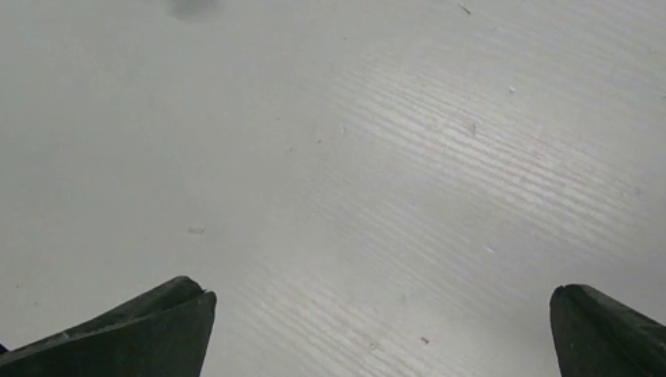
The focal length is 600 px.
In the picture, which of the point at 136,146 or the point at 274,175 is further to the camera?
the point at 136,146

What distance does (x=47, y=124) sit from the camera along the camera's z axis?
39.7 centimetres

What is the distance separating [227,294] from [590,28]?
0.235m

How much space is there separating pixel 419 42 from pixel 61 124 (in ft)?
0.757

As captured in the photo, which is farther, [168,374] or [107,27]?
[107,27]

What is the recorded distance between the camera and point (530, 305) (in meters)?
0.279

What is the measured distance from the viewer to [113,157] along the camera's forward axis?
37.6cm

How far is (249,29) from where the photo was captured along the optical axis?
1.161ft

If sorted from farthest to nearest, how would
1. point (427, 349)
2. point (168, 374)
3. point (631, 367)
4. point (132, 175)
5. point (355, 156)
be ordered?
point (132, 175)
point (355, 156)
point (427, 349)
point (168, 374)
point (631, 367)

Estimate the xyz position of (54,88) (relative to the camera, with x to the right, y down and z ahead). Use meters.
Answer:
(-0.175, -0.063, 0.399)

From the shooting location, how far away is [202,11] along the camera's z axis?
14.44 inches

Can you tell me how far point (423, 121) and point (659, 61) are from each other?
4.58 inches

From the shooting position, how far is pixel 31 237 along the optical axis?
39.1cm

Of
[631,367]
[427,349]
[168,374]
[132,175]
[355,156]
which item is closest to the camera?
[631,367]

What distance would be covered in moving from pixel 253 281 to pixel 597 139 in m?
0.193

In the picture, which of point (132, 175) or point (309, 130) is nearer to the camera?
point (309, 130)

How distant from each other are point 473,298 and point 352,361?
0.233ft

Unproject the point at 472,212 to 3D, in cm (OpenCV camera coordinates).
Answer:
(7.0, 1.2, 29.5)

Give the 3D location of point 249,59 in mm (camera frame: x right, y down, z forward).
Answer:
(-47, -73, 351)

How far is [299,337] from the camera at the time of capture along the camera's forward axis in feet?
1.045

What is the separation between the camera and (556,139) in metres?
0.284

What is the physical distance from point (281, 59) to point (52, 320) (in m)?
0.212

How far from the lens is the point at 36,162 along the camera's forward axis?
1.301 feet
